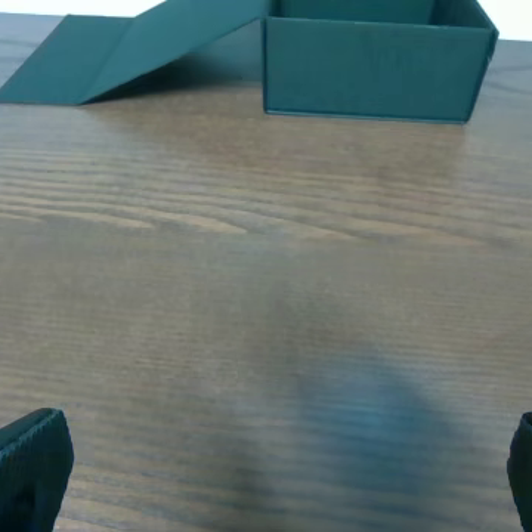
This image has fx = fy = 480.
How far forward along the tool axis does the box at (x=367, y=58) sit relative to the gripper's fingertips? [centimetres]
The box at (x=367, y=58) is 35.0 centimetres ahead.
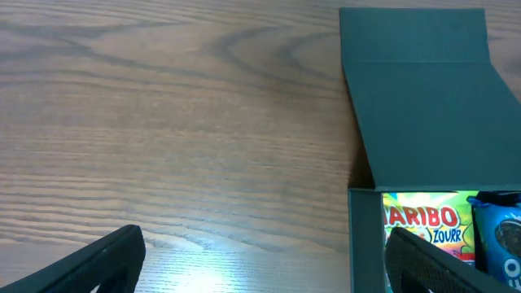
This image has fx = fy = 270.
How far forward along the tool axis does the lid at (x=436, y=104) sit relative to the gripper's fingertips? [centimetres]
The lid at (x=436, y=104) is 23.2 centimetres ahead.
